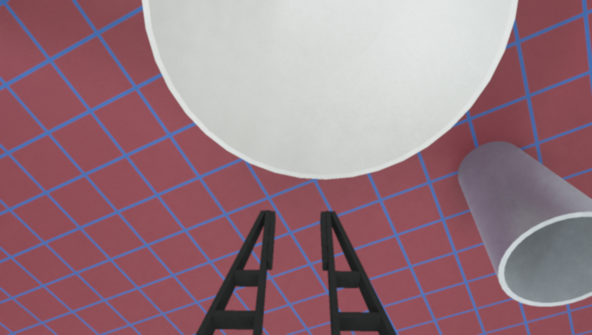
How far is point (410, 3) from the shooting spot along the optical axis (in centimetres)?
22.7

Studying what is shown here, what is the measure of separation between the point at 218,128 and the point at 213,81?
2.9cm

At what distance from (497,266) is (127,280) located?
30.2 centimetres

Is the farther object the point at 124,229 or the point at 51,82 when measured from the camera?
the point at 124,229

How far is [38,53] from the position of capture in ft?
0.83

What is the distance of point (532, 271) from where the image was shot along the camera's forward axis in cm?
24.3

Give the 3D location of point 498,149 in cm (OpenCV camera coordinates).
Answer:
(13.8, -1.2, 26.7)

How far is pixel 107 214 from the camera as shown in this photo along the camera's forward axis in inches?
12.53

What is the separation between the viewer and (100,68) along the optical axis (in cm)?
25.7

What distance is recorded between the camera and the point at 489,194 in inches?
9.44

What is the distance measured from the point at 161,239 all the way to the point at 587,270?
300 mm

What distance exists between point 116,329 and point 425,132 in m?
0.35

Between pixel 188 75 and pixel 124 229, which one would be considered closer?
pixel 188 75

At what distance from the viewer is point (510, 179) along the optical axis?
0.23 m

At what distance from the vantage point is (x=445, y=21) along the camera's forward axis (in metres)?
0.22

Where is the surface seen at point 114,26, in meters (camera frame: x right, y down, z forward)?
(-0.112, -0.087, 0.243)

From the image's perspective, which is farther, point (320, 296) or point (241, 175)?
point (320, 296)
